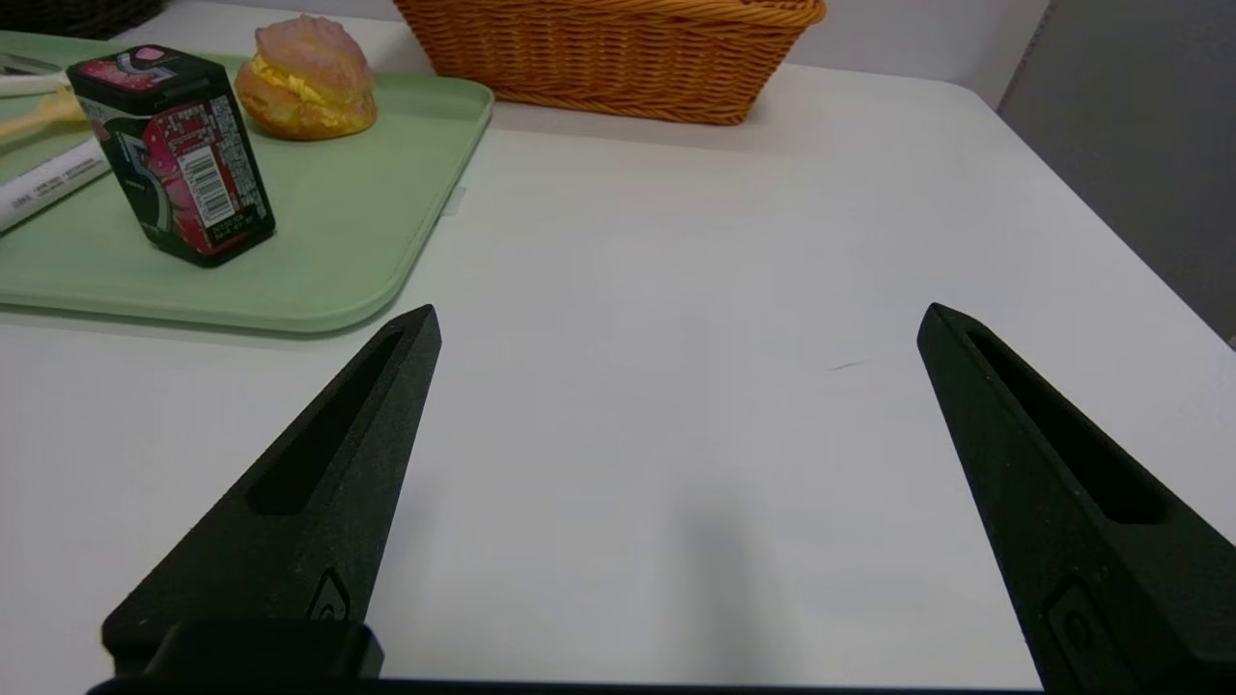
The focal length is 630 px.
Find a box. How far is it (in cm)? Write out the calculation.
Location: (178, 155)
Opposite edges: (116, 179), (242, 119)
Apparent size = √((242 - 116)² + (179 - 119)²) = 140 px
Actual size ≈ 5.7 cm
Depth = focal length × actual size / apparent size = 630 × 5.7 / 140 = 25.6 cm
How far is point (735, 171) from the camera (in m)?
0.392
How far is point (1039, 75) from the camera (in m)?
0.575
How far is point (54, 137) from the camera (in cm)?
34.7
